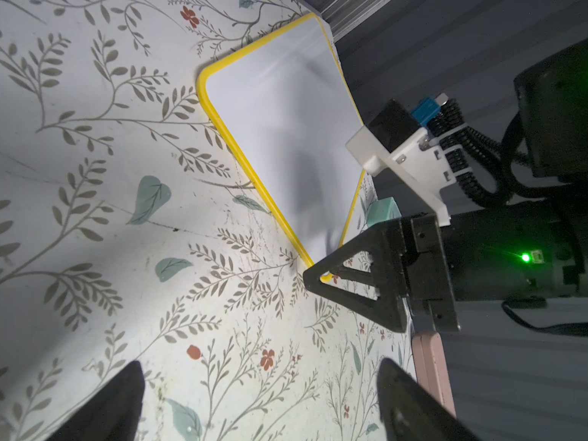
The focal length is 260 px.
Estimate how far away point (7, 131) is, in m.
0.106
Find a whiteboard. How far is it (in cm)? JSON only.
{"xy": [275, 98], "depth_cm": 25.6}
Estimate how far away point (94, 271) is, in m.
0.120
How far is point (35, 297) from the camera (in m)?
0.103
